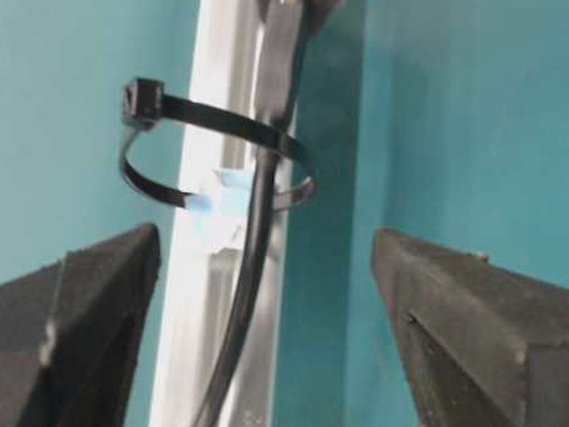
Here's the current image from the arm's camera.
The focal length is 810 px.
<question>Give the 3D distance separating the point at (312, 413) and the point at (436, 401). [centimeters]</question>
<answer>10.0 cm.</answer>
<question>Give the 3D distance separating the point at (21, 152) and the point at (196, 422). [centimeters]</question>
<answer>9.8 cm.</answer>
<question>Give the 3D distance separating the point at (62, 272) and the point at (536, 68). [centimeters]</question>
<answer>19.5 cm.</answer>
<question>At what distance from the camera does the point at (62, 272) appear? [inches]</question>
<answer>4.1 in.</answer>
